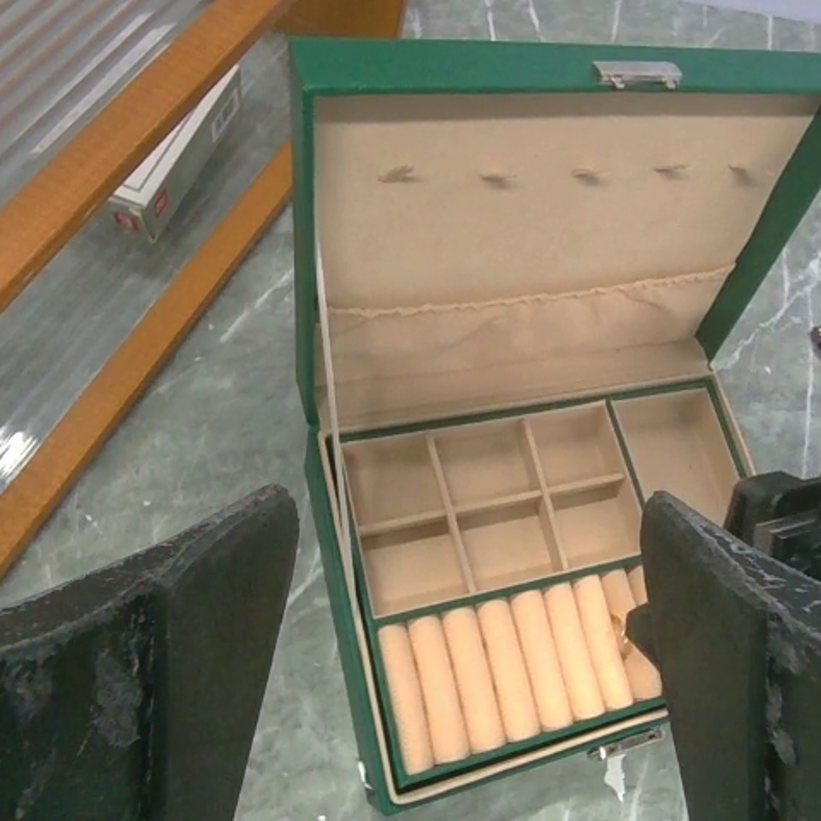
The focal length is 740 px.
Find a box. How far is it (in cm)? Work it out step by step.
Pixel: (551, 192)
Endpoints: (571, 753), (584, 47)
Apparent size = sqrt((584 - 571)**2 + (753 - 47)**2) = 706 px
Real size ~ 28.3 cm
Depth = focal length * real size / apparent size = 740 * 28.3 / 706 = 29.7 cm
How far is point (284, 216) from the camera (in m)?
0.453
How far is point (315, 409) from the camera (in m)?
0.348
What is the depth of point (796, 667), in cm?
7.4
